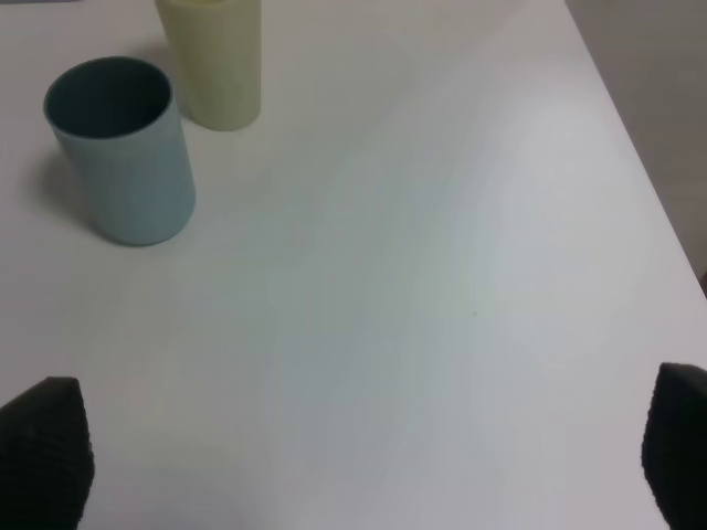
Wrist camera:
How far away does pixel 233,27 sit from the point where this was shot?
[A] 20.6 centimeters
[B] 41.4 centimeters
B

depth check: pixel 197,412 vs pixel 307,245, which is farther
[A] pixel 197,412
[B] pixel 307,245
B

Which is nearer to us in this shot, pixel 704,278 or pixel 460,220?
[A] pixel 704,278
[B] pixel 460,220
B

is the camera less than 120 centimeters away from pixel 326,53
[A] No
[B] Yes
B

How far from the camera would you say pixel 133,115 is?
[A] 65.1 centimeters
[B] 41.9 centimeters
B

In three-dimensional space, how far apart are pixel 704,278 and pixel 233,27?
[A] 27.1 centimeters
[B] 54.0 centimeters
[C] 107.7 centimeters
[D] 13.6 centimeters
C

